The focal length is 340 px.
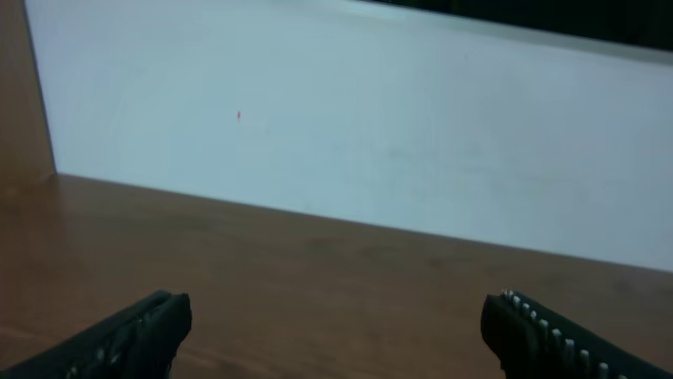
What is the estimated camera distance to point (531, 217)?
640mm

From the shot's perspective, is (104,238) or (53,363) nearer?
(53,363)

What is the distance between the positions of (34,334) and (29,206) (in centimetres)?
29.2

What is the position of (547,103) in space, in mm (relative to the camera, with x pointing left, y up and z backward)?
(-345, 142, -561)

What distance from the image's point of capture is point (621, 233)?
2.119 feet

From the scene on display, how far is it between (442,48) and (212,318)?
1.651ft

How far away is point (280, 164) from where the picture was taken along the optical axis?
62.0 centimetres

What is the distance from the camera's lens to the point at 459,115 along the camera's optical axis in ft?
1.882

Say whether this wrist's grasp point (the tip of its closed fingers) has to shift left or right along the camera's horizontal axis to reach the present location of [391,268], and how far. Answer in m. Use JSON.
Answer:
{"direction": "right", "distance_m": 0.084}

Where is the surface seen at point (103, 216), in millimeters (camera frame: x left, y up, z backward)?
(378, -43, -544)

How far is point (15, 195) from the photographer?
558 mm

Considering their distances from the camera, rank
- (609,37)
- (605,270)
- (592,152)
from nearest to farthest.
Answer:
(609,37) → (592,152) → (605,270)

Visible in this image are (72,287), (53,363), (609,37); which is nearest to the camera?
(53,363)

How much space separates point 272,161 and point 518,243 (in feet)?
1.630

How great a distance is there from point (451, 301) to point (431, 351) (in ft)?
0.350

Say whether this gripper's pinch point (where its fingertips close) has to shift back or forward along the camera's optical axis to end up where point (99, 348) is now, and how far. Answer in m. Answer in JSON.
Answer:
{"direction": "back", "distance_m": 0.028}

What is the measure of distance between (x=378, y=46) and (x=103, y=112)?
49.1cm

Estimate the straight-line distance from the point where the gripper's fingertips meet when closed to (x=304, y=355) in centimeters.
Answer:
30.8

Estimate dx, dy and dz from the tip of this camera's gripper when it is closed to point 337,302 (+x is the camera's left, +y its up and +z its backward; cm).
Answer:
(0.2, -11.4, -35.3)

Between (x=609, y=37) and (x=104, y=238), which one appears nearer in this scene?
(x=104, y=238)

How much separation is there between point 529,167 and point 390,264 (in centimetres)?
30.6

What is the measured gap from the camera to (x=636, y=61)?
53.3 cm

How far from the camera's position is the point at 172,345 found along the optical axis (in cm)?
9.3

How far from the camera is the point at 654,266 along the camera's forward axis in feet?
2.202

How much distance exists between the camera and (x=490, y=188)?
62.2 cm

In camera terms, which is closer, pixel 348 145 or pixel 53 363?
pixel 53 363

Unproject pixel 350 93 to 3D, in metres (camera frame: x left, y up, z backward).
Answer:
(-0.019, 0.160, -0.567)
